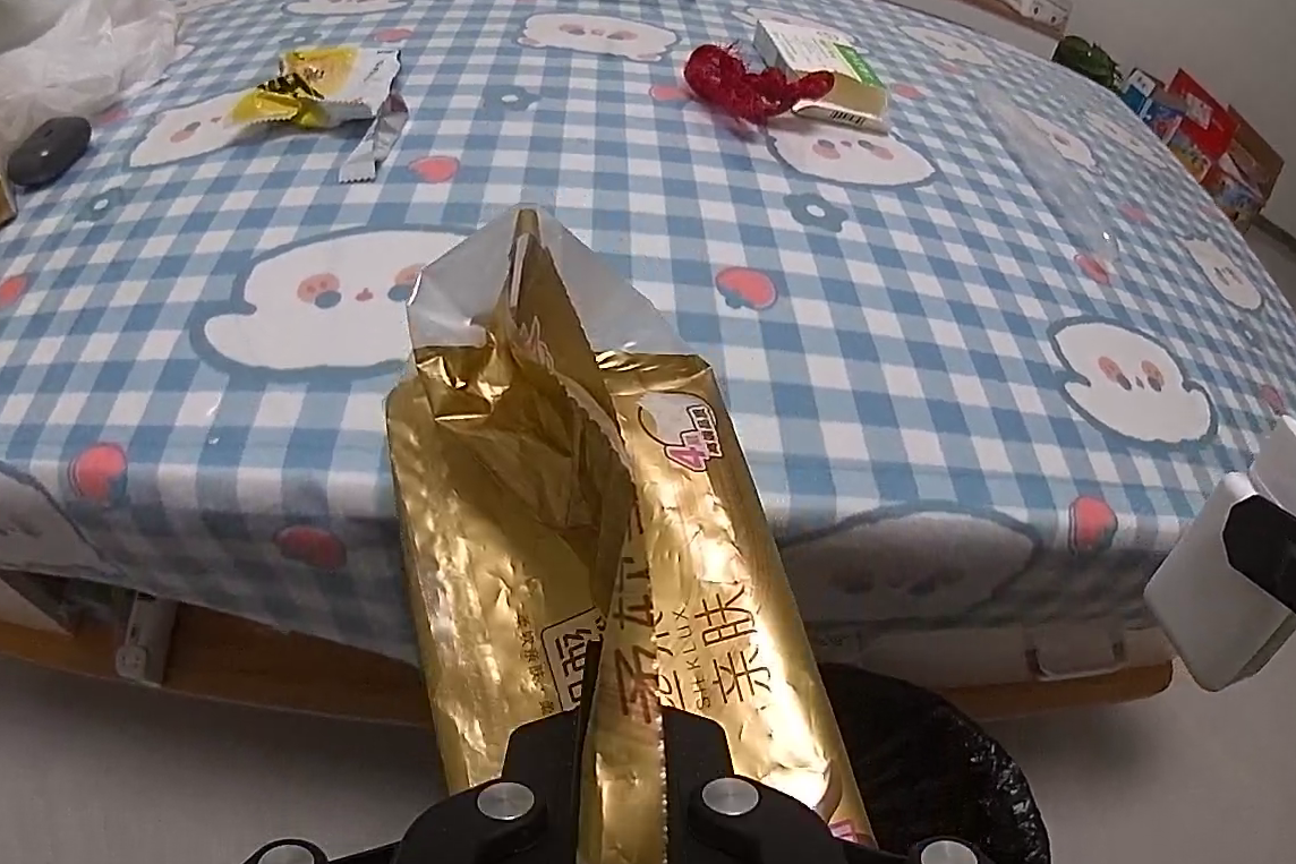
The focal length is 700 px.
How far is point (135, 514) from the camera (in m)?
0.19
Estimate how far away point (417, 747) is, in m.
0.58
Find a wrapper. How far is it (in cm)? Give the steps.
Position in the image: (576, 494)
Endpoints: (436, 727), (811, 656)
Apparent size = sqrt((811 - 436)**2 + (727 - 656)**2) = 382 px
Physical size ~ 7.9 cm
Depth = focal length * physical size / apparent size = 700 * 7.9 / 382 = 14.5 cm
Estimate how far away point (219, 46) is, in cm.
35.2
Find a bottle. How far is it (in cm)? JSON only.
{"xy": [1186, 606], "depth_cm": 13.9}
